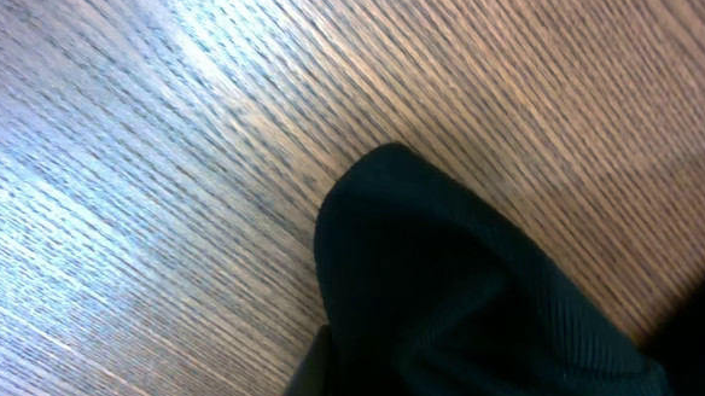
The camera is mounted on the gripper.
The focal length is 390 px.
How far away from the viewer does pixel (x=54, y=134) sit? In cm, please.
roughly 9.2 centimetres
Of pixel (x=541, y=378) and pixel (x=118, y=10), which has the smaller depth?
pixel (x=118, y=10)
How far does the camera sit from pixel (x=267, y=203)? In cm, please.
roughly 10.1 centimetres
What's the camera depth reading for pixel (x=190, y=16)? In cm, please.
roughly 9.1 centimetres
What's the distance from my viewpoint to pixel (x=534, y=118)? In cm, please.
roughly 10.4 centimetres
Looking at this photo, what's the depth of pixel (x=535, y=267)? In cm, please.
roughly 10.4 centimetres
